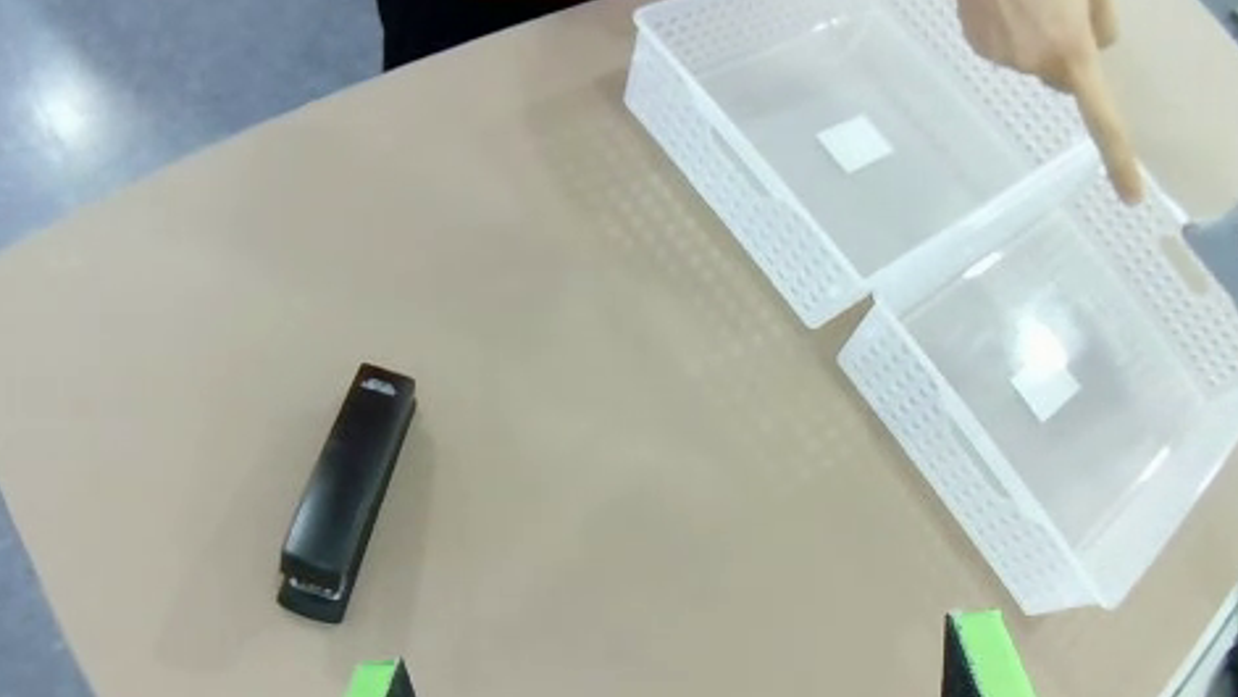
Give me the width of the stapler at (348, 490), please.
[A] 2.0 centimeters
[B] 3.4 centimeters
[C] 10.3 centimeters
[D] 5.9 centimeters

B

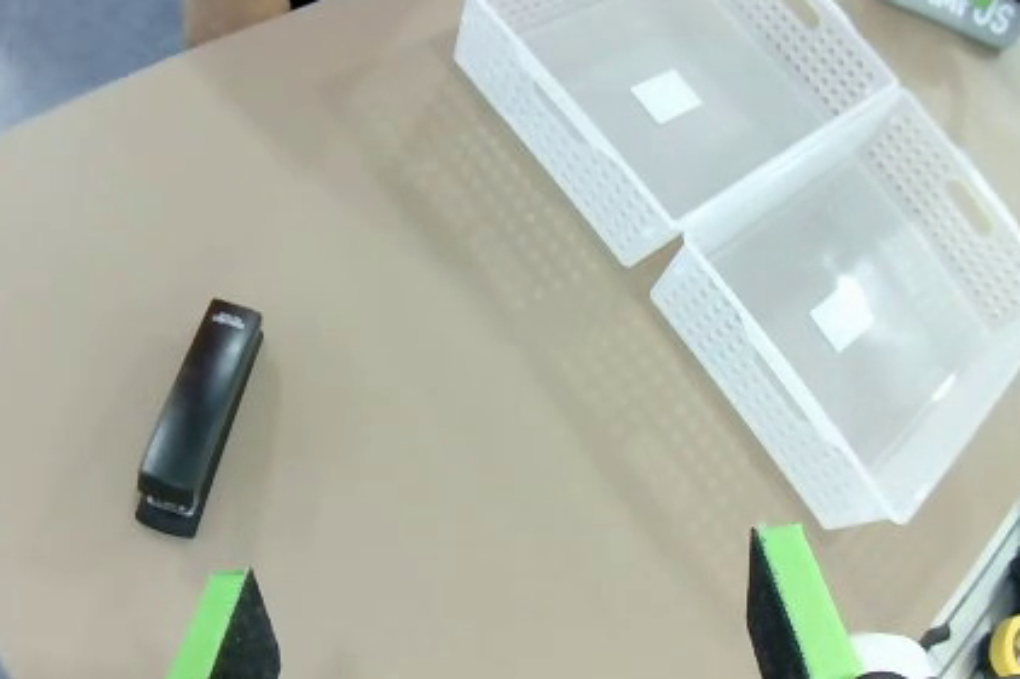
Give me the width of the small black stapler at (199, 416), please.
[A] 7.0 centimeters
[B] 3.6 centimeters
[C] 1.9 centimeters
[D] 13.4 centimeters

B

